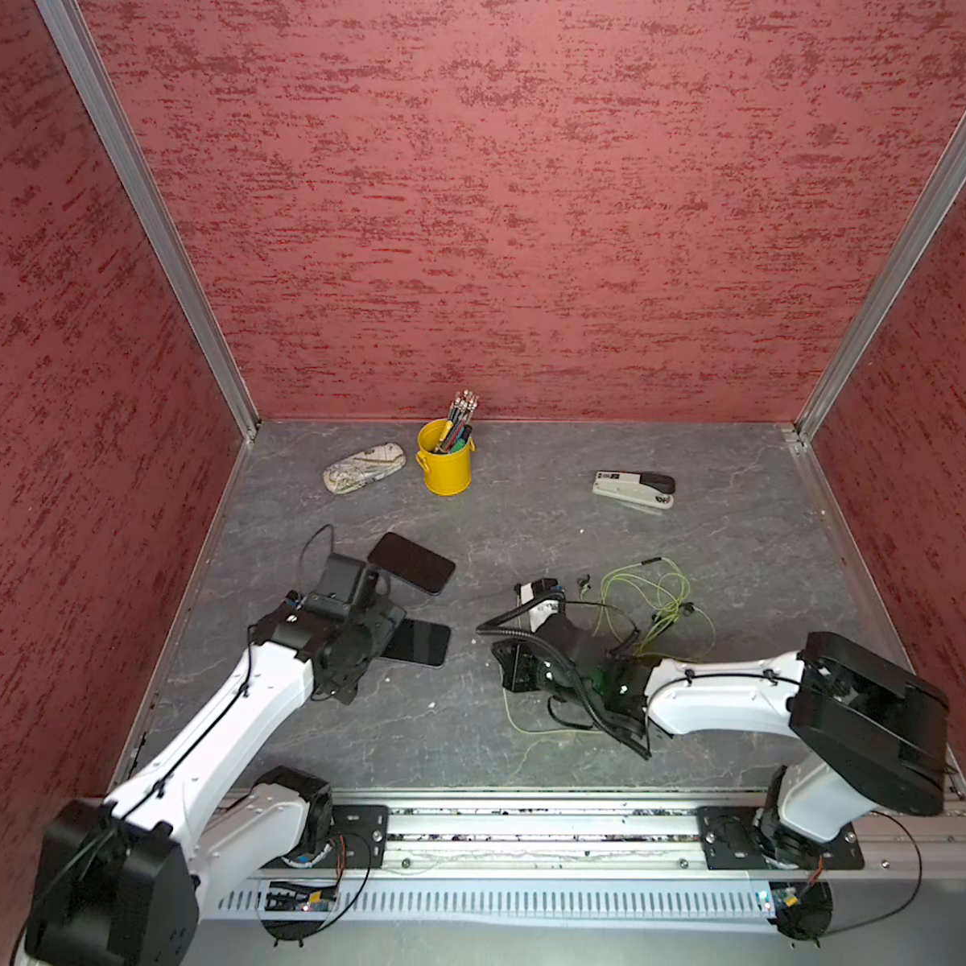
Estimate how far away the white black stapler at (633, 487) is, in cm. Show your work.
Opposite edges: (593, 479), (673, 495)
Real span ≈ 14.9 cm
Apparent span = √((673 - 593)² + (495 - 479)²) = 82 px
Focal length ≈ 580 px
Depth = focal length · real span / apparent span = 580 · 14.9 / 82 = 105.4 cm
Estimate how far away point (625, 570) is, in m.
1.019
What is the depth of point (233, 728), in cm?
48.2
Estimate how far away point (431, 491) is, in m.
1.121
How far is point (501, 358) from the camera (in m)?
1.138
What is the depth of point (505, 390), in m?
1.204
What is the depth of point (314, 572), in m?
1.013
